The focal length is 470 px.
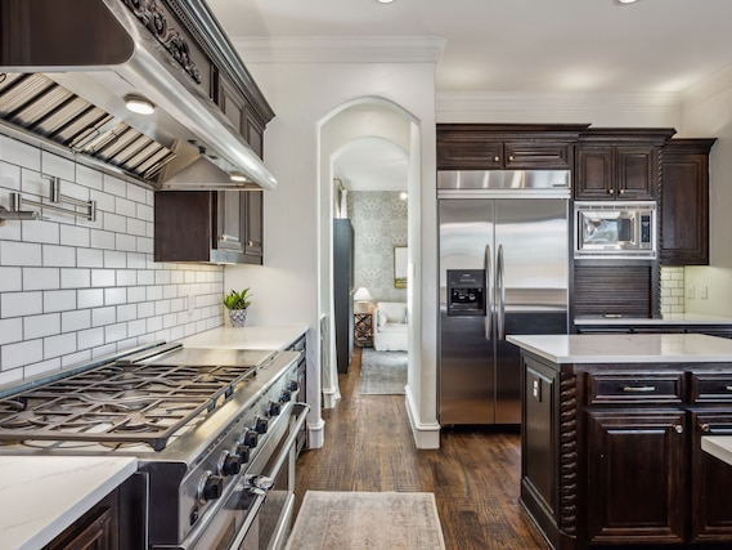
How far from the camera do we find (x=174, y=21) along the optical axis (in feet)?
6.45

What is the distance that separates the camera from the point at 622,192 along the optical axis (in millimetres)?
3969

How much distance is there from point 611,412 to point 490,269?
6.08 feet

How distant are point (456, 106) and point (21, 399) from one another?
419 centimetres

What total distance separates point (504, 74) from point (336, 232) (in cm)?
292

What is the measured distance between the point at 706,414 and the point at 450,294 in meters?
2.01

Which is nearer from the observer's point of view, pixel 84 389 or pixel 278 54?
pixel 84 389

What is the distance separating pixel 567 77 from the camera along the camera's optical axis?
4103mm

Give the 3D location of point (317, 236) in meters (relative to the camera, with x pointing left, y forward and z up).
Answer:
(0.35, 3.41, 0.28)

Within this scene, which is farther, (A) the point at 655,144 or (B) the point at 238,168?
(A) the point at 655,144

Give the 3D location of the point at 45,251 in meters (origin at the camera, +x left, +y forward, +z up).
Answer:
(1.04, 1.54, 0.08)

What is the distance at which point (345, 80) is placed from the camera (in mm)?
3430

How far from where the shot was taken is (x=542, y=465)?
2.27 metres

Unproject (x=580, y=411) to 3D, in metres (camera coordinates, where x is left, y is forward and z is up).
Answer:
(-0.94, 2.03, -0.60)

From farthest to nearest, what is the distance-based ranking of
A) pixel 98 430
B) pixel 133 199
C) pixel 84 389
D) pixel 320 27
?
1. pixel 320 27
2. pixel 133 199
3. pixel 84 389
4. pixel 98 430

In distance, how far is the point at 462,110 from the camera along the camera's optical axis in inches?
178

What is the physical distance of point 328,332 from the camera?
480cm

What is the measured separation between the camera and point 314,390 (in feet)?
11.2

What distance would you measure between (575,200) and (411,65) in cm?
179

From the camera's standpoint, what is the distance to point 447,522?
2415 mm

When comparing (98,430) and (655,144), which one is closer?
(98,430)

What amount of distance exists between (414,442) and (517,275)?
1555 mm

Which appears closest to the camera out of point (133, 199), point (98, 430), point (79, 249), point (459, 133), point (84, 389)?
point (98, 430)
